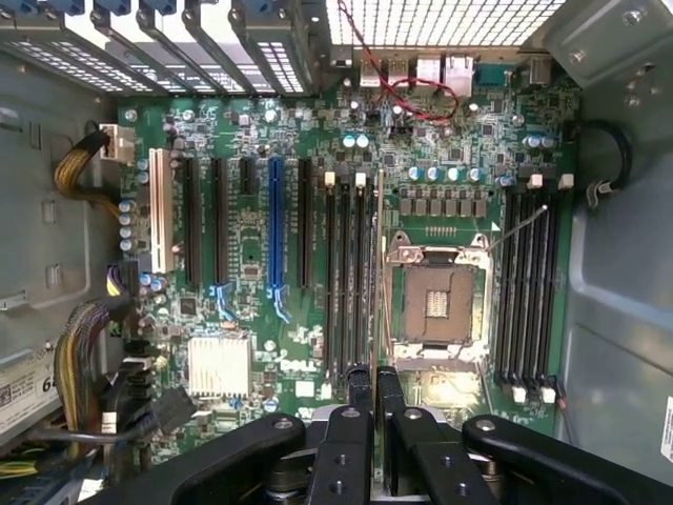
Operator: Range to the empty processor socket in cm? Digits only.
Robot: 29.6
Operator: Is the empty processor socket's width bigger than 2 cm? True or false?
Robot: true
